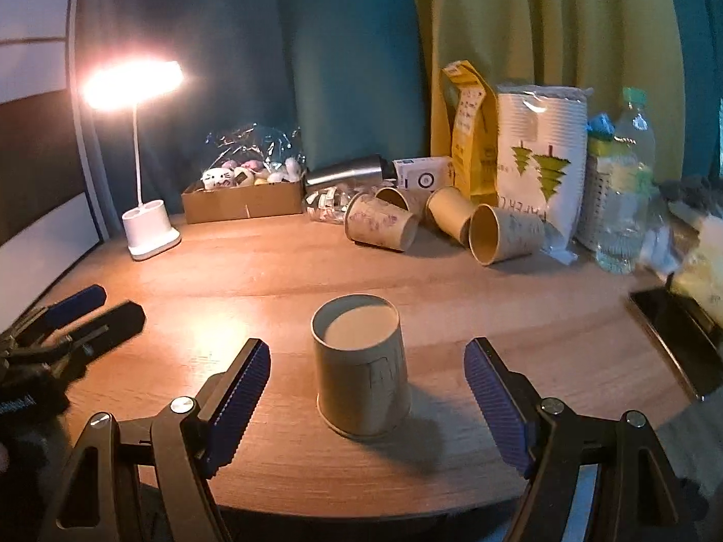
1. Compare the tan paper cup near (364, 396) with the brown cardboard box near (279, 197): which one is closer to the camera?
the tan paper cup
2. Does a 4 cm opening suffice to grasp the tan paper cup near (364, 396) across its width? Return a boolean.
false
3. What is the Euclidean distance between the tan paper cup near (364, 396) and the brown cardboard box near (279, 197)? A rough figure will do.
around 47 cm
